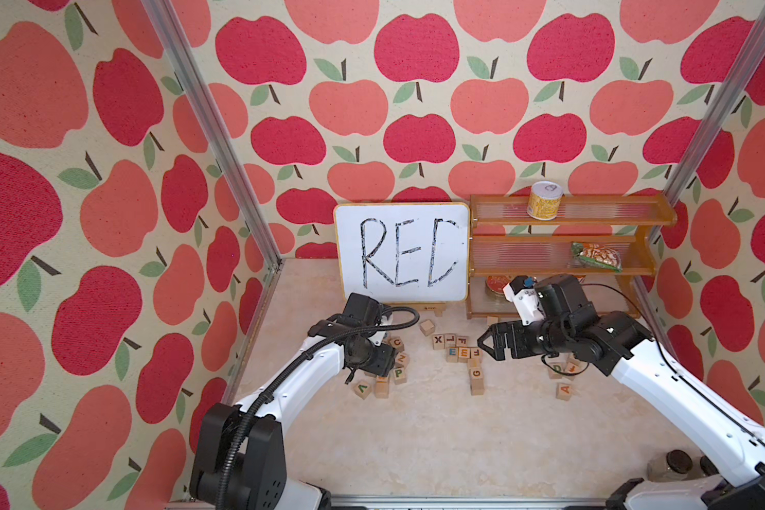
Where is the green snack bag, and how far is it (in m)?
(599, 254), 0.955 m
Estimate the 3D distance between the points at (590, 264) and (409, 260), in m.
0.469
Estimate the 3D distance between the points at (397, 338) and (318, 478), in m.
0.378
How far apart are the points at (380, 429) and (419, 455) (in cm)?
11.2
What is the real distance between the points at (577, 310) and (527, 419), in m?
0.430
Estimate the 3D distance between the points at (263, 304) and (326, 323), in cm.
64.4
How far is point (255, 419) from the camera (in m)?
0.449
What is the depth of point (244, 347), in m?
1.080
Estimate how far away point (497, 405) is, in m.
0.919
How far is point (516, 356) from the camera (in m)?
0.647
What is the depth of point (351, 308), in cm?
70.2
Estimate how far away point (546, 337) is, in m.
0.621
